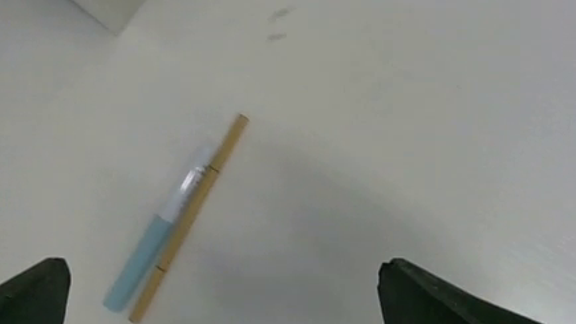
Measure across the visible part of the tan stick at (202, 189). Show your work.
Physical size ≈ 15.3 cm
Endpoints: (132, 322), (242, 116)
Apparent size = √((242 − 132)² + (322 − 116)²) = 234 px
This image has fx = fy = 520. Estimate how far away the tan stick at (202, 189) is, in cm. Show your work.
Distance from the camera = focal length × physical size ÷ apparent size = 520 × 15.3 ÷ 234 = 34.0 cm
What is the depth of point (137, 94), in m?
0.378
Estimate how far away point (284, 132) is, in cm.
33.4
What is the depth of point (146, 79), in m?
0.378
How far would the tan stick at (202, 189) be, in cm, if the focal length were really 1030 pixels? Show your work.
Distance from the camera = focal length × physical size ÷ apparent size = 1030 × 15.3 ÷ 234 = 67.3 cm
